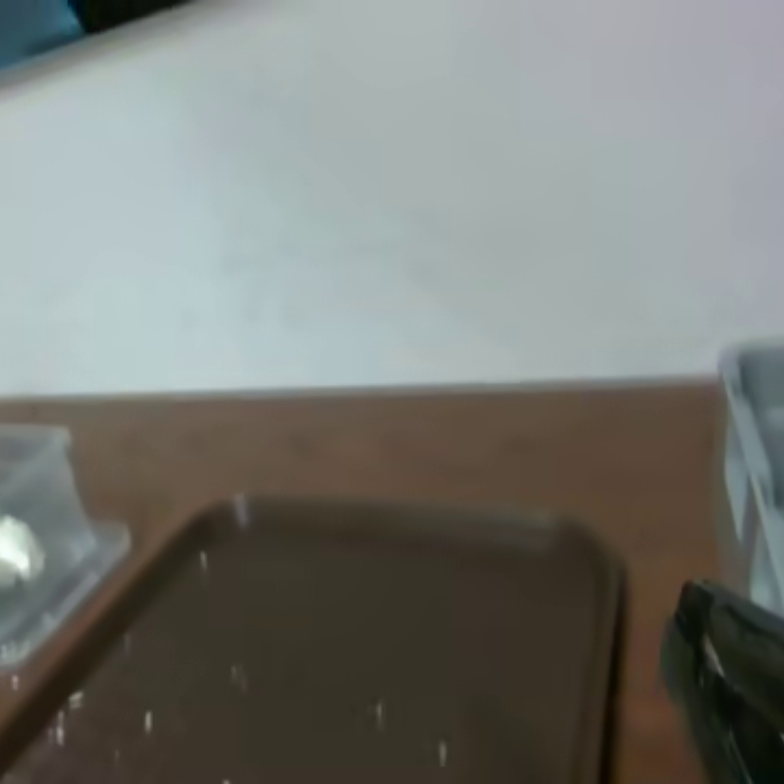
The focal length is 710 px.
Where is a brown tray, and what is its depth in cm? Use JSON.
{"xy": [375, 632], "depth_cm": 40.1}
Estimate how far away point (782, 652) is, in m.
0.073
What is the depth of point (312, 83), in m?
0.599
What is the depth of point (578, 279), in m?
0.575
